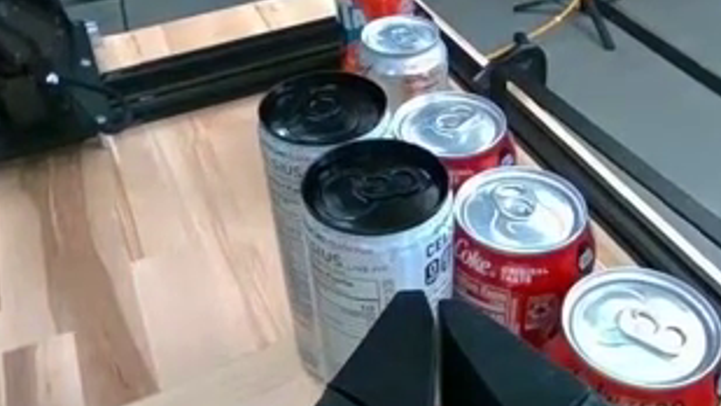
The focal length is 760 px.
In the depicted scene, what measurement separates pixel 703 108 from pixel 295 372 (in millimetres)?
1978

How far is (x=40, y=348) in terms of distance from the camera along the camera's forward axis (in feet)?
1.603

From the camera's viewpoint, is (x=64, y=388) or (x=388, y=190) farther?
(x=64, y=388)

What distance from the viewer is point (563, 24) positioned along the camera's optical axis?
2497 mm

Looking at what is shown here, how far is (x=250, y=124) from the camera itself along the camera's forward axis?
0.672 meters

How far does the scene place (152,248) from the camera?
556 millimetres

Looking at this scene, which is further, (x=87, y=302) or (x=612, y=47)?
(x=612, y=47)

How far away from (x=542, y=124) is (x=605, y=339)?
1.246ft

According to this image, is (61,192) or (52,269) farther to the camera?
(61,192)

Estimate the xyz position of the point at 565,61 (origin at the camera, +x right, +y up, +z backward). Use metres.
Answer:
(0.634, 0.435, -2.314)

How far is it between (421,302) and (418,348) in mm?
17

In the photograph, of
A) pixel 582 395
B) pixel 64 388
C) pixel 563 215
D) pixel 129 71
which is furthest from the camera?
pixel 129 71

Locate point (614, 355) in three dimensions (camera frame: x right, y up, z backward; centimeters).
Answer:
(8.6, -5.1, -25.3)

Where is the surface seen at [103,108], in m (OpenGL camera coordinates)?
(-0.222, 0.082, -0.661)

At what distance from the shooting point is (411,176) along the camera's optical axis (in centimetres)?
28.2

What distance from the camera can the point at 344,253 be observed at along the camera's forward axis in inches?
10.42

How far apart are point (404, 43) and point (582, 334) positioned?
0.307 m

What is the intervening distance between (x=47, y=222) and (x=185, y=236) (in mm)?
113

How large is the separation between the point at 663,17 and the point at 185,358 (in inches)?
95.36

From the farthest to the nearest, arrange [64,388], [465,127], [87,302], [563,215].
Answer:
1. [87,302]
2. [64,388]
3. [465,127]
4. [563,215]

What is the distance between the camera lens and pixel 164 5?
2.737 meters

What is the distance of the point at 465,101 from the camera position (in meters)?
0.377

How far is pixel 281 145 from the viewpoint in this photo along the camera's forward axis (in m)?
0.308
